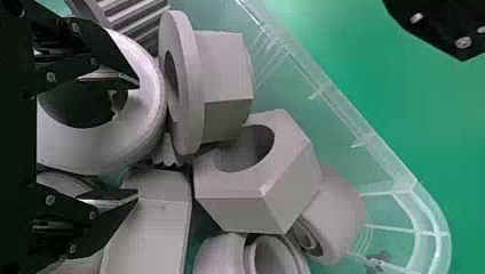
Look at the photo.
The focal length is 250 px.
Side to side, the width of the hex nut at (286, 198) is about 88 mm.
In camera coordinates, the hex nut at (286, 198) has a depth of 158 mm.
